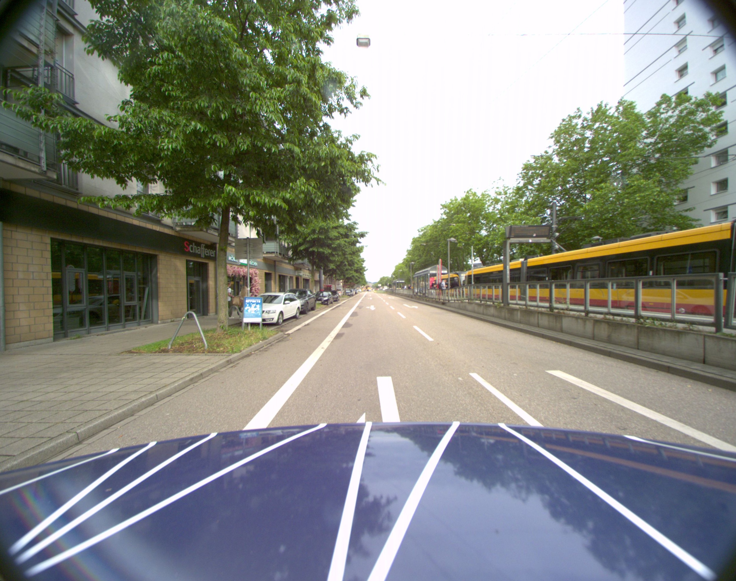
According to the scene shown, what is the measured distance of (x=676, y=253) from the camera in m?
9.41

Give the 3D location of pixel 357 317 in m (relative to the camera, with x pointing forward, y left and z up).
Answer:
(15.09, 0.71, -1.42)

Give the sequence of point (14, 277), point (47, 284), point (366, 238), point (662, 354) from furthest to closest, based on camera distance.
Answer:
point (366, 238), point (47, 284), point (14, 277), point (662, 354)

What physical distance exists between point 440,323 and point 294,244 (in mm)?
14353

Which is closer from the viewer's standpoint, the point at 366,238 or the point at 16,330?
the point at 16,330

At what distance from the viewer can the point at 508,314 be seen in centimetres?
982

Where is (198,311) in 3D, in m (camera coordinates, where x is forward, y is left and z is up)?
(15.17, 10.06, -1.07)

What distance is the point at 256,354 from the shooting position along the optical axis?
7.07 m

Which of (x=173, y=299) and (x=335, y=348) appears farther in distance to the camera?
(x=173, y=299)

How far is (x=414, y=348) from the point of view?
7203 millimetres

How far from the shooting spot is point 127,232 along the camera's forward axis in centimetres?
940

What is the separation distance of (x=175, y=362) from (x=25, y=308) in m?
4.78

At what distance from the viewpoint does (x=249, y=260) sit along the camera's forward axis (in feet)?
29.8

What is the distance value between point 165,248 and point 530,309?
14680 mm

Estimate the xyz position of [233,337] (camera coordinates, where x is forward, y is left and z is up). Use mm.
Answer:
(8020, 4229, -1365)

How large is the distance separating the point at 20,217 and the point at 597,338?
1444 cm

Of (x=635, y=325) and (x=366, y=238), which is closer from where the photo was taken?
(x=635, y=325)

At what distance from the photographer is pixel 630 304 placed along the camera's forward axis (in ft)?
36.3

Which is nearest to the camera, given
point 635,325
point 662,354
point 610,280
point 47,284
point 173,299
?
point 662,354

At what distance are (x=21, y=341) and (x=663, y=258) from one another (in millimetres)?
20526

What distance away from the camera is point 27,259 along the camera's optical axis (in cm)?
677

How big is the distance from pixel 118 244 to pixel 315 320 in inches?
333

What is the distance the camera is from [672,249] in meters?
9.51
